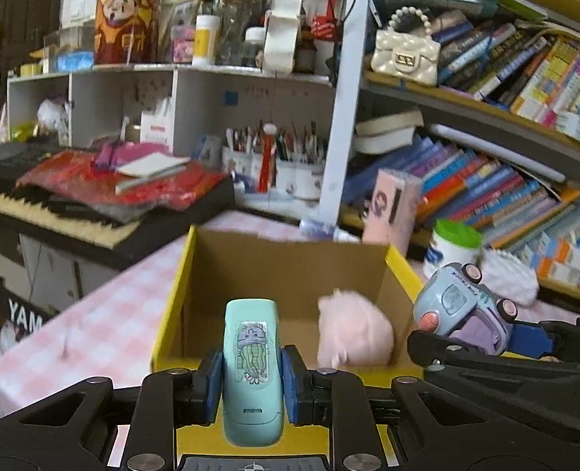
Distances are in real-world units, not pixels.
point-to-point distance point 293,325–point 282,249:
10.2 cm
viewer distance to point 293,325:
45.4 cm
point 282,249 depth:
42.3 cm
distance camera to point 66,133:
100.9 cm
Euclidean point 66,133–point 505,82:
122.9 cm
